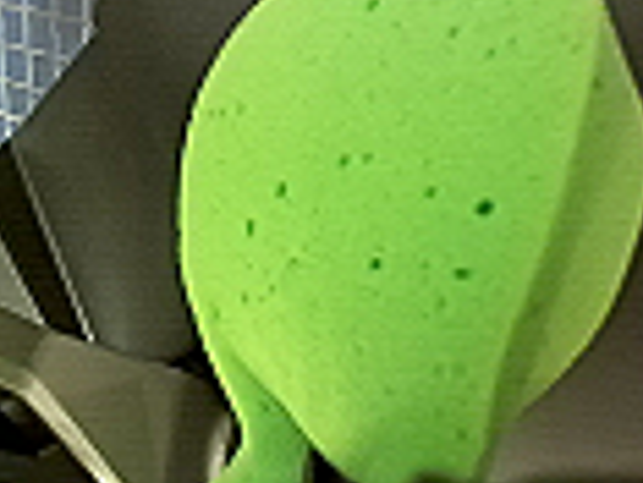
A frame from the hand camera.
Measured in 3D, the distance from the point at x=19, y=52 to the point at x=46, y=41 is 6.0 cm.
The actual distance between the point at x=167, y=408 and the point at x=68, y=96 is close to 26.9 cm.
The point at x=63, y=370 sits 21.1 cm from the camera.
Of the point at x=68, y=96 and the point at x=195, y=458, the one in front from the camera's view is the point at x=195, y=458.
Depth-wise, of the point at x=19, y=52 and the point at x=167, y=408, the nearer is the point at x=167, y=408.
